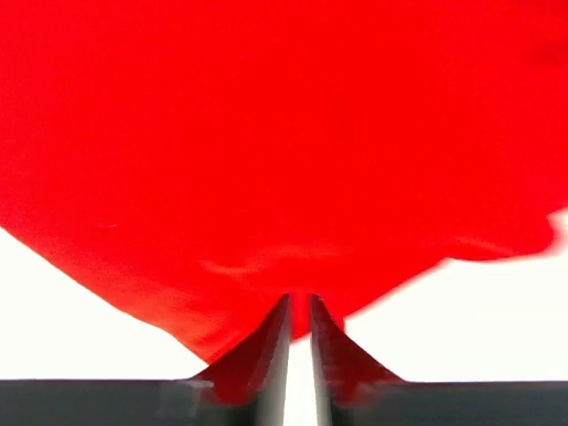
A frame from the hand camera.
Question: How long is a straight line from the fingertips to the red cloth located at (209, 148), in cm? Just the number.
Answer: 7.4

